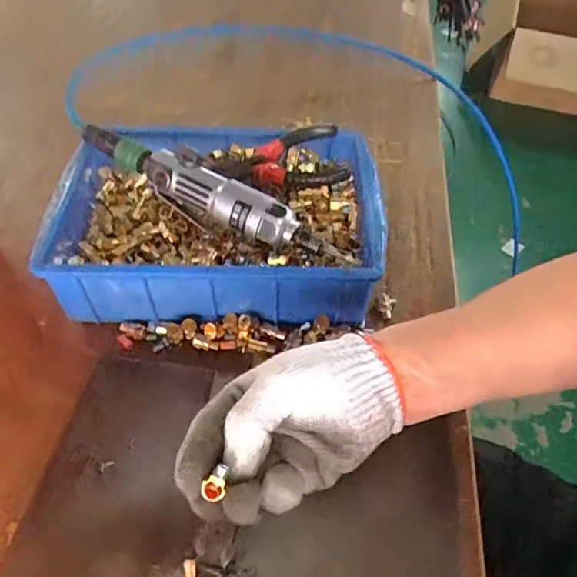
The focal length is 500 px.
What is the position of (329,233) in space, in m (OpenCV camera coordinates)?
(0.038, -0.051, 0.462)

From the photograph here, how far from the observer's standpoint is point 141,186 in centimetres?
49.4

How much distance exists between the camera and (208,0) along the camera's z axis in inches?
57.45

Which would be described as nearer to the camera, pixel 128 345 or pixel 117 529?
pixel 117 529

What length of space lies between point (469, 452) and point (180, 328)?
260 mm

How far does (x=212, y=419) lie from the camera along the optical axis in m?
0.309

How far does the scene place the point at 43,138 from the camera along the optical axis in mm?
649

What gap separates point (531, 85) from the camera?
1806 mm

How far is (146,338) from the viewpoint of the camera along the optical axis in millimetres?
450

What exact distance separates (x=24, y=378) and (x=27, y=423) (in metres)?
0.043

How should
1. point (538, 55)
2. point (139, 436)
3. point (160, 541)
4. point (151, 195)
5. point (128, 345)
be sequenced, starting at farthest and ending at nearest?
1. point (538, 55)
2. point (151, 195)
3. point (128, 345)
4. point (139, 436)
5. point (160, 541)

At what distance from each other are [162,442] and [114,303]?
13.2 centimetres

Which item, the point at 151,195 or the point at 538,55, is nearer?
the point at 151,195

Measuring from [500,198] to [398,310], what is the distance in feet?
4.014

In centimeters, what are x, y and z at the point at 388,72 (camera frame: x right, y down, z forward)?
(14.8, -32.1, 74.0)

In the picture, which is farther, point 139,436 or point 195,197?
point 195,197

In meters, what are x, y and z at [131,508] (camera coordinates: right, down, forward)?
(-0.110, 0.155, 0.348)

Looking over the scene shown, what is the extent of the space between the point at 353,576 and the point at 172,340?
234 mm

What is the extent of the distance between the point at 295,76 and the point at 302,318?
0.420 m

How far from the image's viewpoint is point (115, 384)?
406 millimetres

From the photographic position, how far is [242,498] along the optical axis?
0.905 ft

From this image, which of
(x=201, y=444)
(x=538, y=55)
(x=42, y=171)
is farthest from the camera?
(x=538, y=55)

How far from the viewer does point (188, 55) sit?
0.720 metres
